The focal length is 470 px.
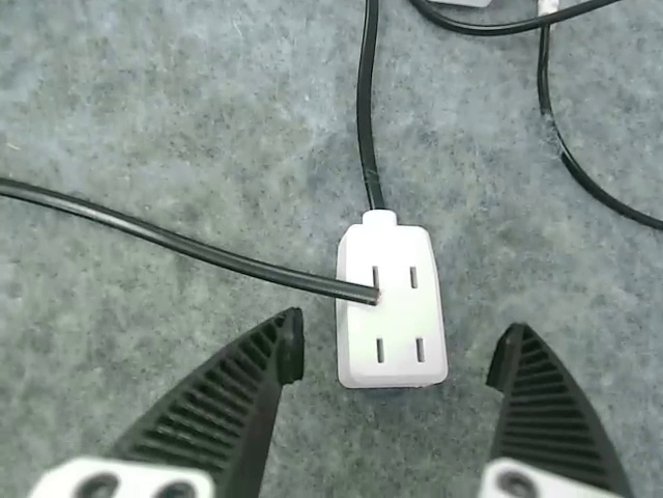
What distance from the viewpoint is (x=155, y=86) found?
0.527 feet

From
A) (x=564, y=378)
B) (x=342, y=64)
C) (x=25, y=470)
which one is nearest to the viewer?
(x=564, y=378)

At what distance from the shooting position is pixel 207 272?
0.492 ft

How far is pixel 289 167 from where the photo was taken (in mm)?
163

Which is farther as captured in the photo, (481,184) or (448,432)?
(481,184)

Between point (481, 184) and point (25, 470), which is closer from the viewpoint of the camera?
point (25, 470)

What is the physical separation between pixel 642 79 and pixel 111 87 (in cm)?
21.6

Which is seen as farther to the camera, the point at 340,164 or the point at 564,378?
the point at 340,164

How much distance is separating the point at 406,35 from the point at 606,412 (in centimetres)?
15.9

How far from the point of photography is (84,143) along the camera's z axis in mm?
152

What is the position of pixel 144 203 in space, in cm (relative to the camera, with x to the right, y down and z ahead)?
(-6.3, -1.5, 15.1)

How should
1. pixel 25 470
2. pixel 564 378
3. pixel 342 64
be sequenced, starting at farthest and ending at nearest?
pixel 342 64 → pixel 25 470 → pixel 564 378

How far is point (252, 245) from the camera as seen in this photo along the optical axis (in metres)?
0.154

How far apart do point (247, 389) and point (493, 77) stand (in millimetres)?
157

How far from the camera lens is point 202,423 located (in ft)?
0.286

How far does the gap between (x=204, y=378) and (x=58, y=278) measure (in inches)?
2.90

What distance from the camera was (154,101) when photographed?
6.27 inches

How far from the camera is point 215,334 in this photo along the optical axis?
0.146 meters

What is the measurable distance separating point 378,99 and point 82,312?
124 millimetres

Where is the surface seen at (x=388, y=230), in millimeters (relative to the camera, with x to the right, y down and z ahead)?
(15, -6, 148)

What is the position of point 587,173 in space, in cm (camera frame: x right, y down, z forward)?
(9.8, -3.0, 18.7)

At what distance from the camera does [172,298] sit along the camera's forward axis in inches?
5.75

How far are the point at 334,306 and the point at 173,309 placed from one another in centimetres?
5.1
